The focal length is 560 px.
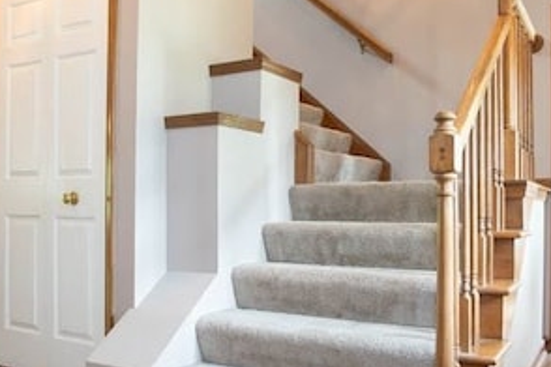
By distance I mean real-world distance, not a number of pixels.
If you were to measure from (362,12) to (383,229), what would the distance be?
2.05 meters

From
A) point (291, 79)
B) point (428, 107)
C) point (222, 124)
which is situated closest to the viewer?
point (222, 124)

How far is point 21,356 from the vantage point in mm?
3022

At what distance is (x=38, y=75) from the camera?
9.86 ft

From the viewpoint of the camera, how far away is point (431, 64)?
3.61 meters

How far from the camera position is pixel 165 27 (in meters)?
2.68

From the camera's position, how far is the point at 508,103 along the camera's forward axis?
2481mm

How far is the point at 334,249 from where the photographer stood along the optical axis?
259cm

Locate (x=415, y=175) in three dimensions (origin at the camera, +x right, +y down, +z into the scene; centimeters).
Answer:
(94, -6, 362)

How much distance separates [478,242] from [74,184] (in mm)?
1903

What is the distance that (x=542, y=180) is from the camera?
3068 mm

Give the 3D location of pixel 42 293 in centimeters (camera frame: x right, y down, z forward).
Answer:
(-114, 55, 293)

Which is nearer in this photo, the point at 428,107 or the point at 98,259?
the point at 98,259

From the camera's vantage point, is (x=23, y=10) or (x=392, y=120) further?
(x=392, y=120)

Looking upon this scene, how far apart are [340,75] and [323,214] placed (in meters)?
1.43

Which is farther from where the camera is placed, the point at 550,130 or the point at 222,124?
the point at 550,130

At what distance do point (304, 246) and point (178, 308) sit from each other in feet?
2.12

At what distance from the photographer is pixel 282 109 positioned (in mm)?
2948

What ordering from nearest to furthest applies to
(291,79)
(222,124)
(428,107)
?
(222,124)
(291,79)
(428,107)

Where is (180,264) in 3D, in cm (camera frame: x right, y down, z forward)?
(-42, 38, 262)

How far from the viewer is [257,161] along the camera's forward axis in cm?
277

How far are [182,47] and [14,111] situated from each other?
100 centimetres

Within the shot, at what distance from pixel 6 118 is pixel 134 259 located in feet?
3.91
